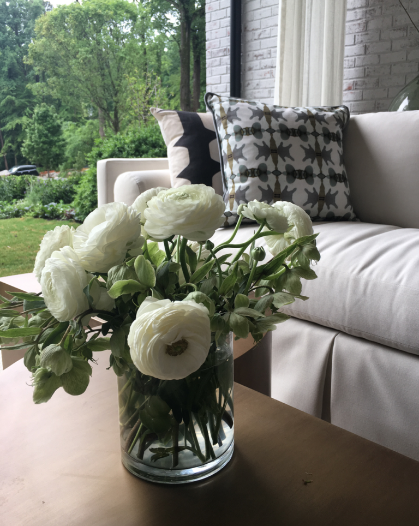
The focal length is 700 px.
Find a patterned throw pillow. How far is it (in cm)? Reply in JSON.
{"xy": [282, 156], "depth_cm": 253.5}
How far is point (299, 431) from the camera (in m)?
1.655
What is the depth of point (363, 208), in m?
2.695
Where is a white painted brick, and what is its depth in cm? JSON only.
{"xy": [363, 13], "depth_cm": 373.7}
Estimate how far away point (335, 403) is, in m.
2.170
